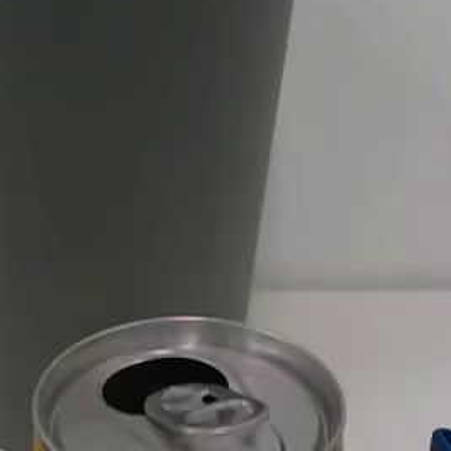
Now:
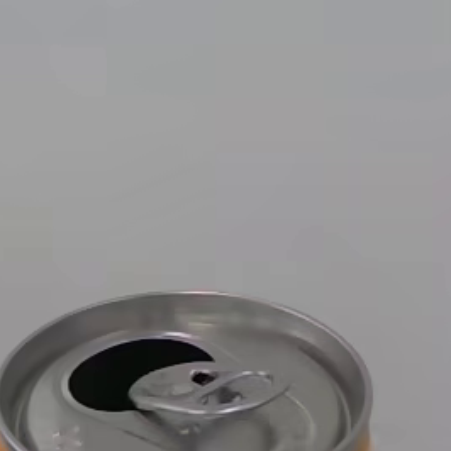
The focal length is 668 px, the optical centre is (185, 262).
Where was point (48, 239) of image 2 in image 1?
out of view
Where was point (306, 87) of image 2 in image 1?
out of view
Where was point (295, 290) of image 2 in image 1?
out of view
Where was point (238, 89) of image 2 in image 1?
out of view
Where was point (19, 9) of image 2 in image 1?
out of view
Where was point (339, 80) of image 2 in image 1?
out of view
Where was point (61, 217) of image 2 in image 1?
out of view
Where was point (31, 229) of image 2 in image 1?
out of view
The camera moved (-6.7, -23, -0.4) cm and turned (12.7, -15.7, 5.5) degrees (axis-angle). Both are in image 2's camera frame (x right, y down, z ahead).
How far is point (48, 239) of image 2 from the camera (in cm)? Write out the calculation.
Match in image 1: out of view, so can't triangulate
Depth ≈ 41.1 cm
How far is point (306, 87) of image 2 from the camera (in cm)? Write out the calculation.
Match in image 1: out of view, so can't triangulate
Depth ≈ 37.0 cm
